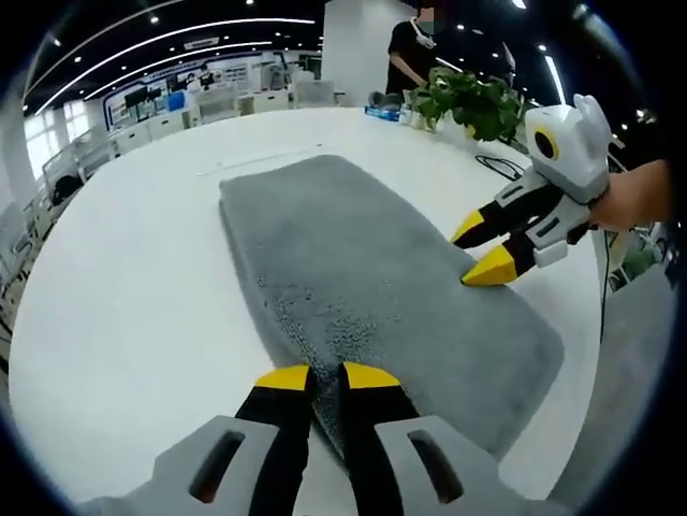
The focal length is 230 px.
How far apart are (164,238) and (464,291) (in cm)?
30.2

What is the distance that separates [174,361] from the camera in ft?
0.38

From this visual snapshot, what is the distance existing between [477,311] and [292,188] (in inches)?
8.30

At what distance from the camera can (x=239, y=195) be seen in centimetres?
22.8

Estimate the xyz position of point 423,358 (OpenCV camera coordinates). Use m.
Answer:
(0.049, 0.055, 0.117)

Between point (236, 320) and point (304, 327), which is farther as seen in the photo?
point (236, 320)

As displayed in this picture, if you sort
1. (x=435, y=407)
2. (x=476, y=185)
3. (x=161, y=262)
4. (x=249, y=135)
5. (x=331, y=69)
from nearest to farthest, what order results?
(x=435, y=407)
(x=161, y=262)
(x=476, y=185)
(x=249, y=135)
(x=331, y=69)

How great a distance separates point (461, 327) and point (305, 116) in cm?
84.2

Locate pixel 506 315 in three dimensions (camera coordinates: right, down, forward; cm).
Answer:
(13.1, 4.2, 14.0)

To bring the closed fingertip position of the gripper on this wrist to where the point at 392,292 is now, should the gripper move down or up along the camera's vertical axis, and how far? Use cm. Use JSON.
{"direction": "up", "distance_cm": 3.0}

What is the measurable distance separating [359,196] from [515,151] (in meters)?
1.58

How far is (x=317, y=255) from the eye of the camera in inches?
6.48

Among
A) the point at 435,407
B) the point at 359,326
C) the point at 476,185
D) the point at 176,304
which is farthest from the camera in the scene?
the point at 476,185

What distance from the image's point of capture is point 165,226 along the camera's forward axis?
0.720ft

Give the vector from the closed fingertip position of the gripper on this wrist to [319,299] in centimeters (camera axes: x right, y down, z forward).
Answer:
(-0.9, -2.8, 1.4)

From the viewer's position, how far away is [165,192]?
280mm

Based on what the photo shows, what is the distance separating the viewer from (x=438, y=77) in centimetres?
53.4

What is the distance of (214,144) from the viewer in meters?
0.46

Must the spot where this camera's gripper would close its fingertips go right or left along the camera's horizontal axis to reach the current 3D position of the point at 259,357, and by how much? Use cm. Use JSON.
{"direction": "left", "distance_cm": 4.8}

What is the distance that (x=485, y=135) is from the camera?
51.4 cm

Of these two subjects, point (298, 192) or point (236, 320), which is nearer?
point (236, 320)

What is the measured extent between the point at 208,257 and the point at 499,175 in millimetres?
672

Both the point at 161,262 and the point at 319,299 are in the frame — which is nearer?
the point at 319,299

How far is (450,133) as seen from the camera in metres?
0.64

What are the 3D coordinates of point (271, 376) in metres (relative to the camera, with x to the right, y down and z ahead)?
(-0.030, 0.051, 0.090)

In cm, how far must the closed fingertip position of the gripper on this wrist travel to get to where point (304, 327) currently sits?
2.2

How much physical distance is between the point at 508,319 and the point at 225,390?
206 millimetres
